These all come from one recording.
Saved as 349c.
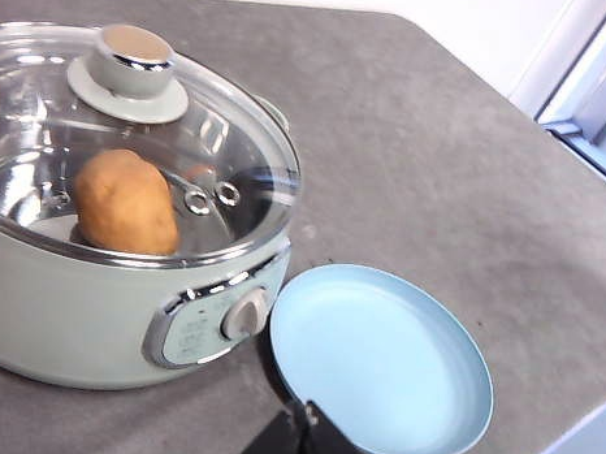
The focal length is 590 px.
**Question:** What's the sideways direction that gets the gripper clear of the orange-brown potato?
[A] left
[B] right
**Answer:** [B] right

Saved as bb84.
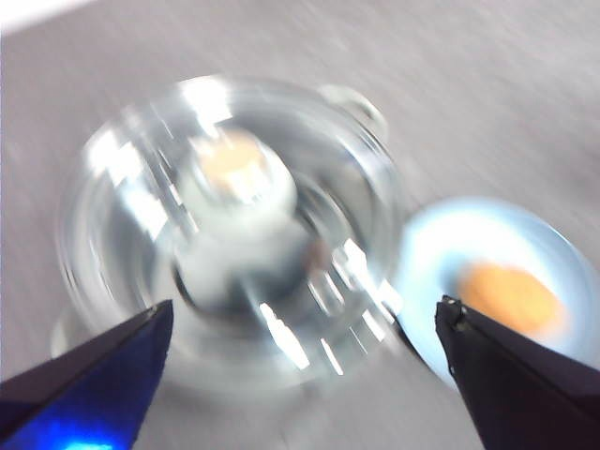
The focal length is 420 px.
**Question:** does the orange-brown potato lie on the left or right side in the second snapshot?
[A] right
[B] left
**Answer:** [A] right

